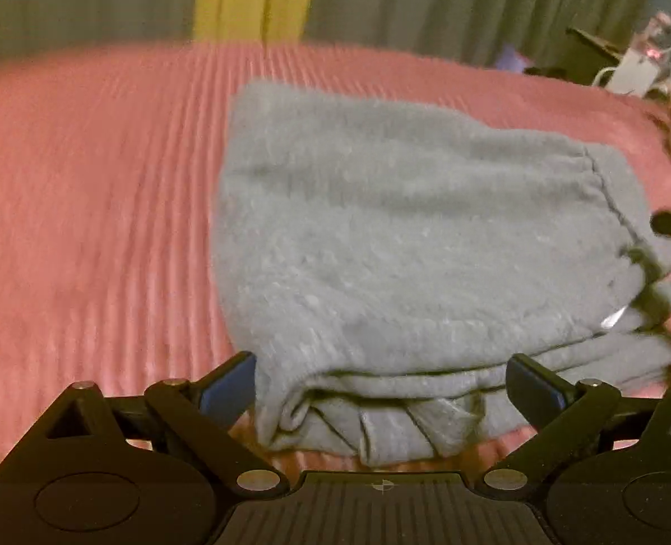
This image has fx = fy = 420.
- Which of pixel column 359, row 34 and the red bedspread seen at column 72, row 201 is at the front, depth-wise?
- the red bedspread seen at column 72, row 201
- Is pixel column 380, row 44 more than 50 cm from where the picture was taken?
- yes
